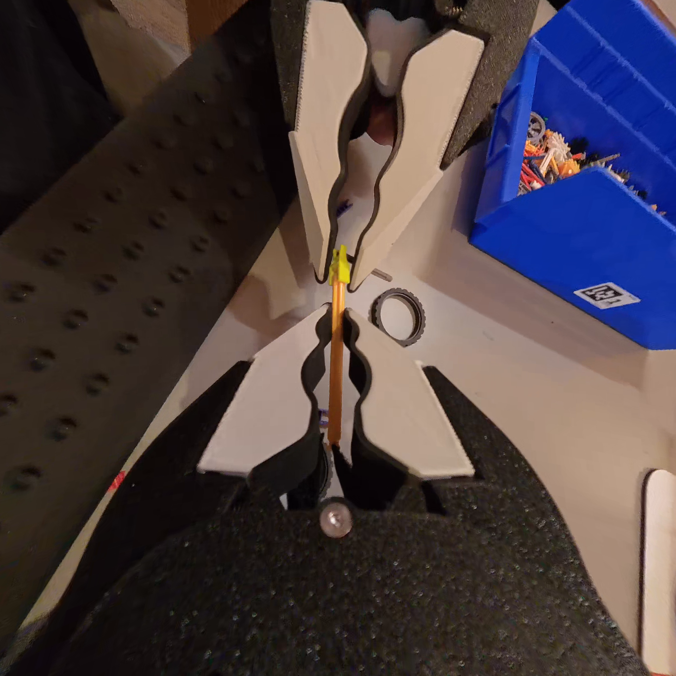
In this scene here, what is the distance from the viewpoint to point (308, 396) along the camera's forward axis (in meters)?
0.083

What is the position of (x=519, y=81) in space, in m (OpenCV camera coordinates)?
(0.159, -0.226, 0.250)

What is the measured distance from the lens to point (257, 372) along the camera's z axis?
0.298ft

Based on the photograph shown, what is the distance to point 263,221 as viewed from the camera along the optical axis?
0.600 ft

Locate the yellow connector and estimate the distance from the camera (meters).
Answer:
[338, 269], 0.139 meters

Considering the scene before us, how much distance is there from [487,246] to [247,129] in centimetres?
21.3

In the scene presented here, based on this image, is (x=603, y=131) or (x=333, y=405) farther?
(x=603, y=131)

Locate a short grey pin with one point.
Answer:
[382, 274]

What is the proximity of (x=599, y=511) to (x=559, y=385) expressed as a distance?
114mm

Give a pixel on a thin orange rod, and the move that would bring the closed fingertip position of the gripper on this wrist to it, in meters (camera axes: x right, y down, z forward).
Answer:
[336,365], offset (-0.001, 0.028, -0.022)

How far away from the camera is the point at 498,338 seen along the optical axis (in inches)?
9.87

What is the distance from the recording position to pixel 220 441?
0.069 metres

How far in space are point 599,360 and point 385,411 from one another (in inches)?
13.14

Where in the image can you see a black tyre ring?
(398,317)

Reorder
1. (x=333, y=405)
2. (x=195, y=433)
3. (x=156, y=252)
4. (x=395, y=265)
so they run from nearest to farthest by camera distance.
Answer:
(x=195, y=433) → (x=333, y=405) → (x=156, y=252) → (x=395, y=265)

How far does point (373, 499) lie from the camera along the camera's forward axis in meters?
0.177

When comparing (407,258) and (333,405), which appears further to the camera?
(407,258)

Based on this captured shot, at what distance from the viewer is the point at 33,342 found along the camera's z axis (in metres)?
0.127

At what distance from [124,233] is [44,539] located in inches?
5.59

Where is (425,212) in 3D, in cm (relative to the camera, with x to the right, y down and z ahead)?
(7.7, -11.1, 25.0)

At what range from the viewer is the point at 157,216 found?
0.510ft
